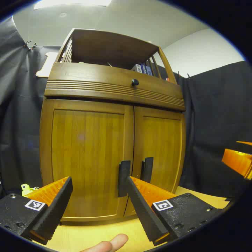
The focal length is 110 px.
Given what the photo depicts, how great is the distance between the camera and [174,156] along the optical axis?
15.38 inches

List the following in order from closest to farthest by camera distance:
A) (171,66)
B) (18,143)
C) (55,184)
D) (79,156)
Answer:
1. (55,184)
2. (79,156)
3. (18,143)
4. (171,66)

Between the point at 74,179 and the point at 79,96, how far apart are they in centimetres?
24.8

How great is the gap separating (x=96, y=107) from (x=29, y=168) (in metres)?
0.57

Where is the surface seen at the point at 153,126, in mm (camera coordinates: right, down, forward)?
(89, 0, 355)

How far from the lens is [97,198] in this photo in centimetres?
25.7

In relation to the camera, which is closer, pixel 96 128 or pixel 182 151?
pixel 96 128

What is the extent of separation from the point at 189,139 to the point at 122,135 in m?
1.02

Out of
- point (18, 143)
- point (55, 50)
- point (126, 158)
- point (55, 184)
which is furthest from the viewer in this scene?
point (55, 50)

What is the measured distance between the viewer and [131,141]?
0.32 meters

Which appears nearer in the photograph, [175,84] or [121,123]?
[121,123]

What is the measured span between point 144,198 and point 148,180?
239 millimetres

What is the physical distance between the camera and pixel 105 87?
11.41 inches

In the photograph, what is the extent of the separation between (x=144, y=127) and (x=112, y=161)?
0.483 feet

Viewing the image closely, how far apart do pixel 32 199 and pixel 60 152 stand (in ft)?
0.63

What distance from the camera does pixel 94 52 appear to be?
0.56 meters

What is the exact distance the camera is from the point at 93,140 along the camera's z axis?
0.27m

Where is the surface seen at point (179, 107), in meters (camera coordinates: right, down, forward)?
(0.217, -0.083, 0.410)

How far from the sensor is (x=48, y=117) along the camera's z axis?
222 millimetres

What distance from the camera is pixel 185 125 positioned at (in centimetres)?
43.0

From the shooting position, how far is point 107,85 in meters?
0.29

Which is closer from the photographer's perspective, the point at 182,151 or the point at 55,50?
the point at 182,151

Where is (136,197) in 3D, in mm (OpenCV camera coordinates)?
(17, 87, 99)
